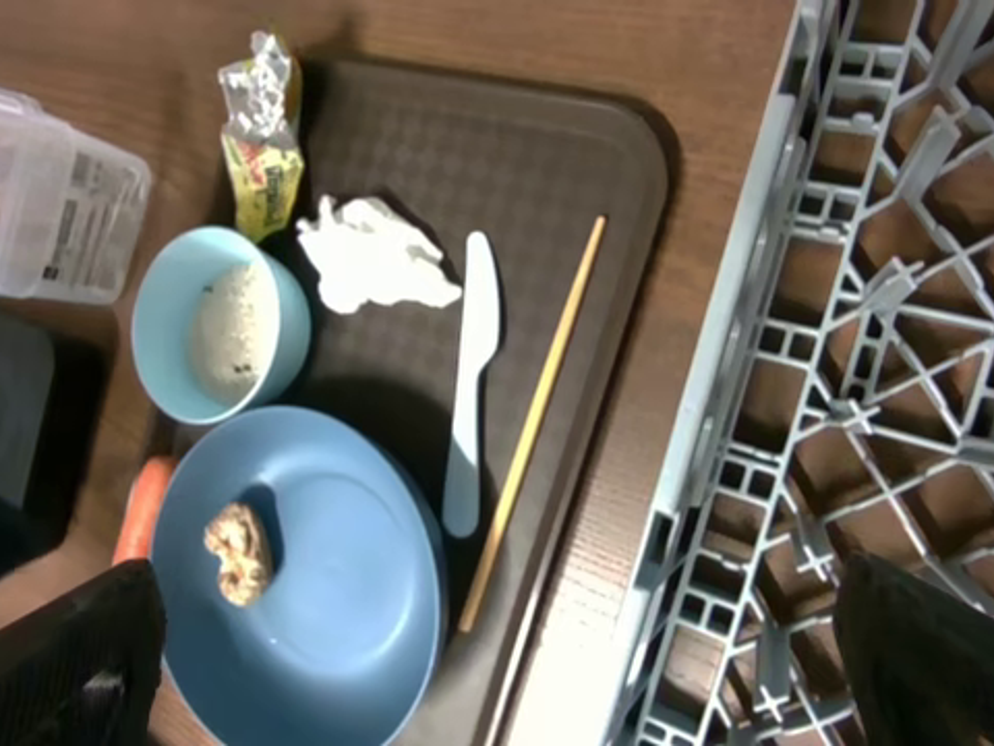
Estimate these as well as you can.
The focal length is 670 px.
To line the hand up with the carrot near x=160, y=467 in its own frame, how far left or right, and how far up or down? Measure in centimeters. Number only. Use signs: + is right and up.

-23, -17

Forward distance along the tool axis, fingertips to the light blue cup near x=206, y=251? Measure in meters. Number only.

0.34

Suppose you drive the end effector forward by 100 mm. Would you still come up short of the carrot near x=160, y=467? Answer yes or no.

yes

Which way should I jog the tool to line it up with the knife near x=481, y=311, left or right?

left

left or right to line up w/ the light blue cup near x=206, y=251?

left

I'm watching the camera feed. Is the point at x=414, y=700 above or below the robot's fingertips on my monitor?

below

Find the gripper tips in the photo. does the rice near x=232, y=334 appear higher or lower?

higher

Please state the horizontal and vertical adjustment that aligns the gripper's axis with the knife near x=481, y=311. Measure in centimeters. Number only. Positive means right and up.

-2, -6

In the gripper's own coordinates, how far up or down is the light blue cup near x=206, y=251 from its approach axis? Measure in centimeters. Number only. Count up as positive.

-4

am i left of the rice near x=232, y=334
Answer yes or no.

no

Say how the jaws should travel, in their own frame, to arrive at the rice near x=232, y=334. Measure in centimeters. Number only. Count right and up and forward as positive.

-18, -9, 33

